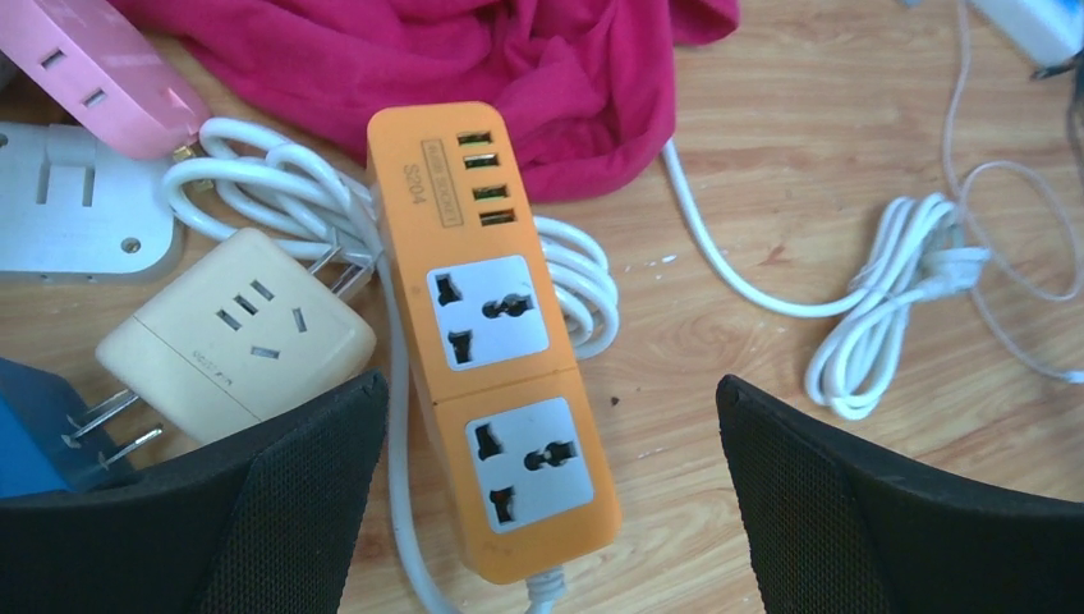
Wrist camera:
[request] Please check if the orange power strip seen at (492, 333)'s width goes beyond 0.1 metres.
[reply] No
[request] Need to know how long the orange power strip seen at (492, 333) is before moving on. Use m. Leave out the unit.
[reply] 0.154
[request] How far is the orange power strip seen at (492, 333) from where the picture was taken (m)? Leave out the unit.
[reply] 0.174
